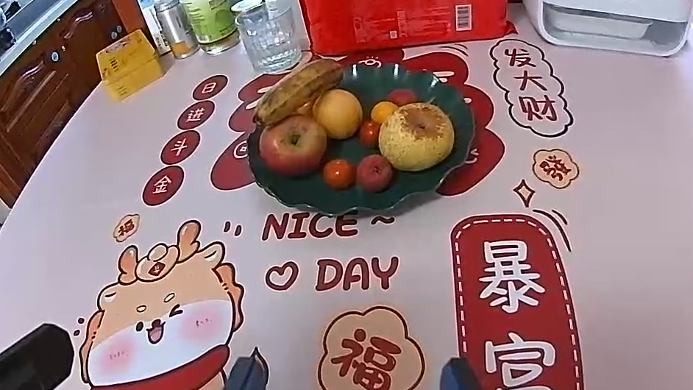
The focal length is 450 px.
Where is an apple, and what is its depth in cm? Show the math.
Location: (290, 144)
Edge pixels: (264, 162), (324, 131)
Size in the image = √((324 − 264)² + (162 − 131)²) = 68 px
Actual size ≈ 6.7 cm
Depth = focal length × actual size / size in the image = 450 × 6.7 / 68 = 44.3 cm
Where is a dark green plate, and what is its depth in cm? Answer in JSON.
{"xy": [368, 82], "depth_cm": 52.0}
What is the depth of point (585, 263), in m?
0.35
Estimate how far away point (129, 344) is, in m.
0.38
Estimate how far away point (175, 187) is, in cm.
49.6
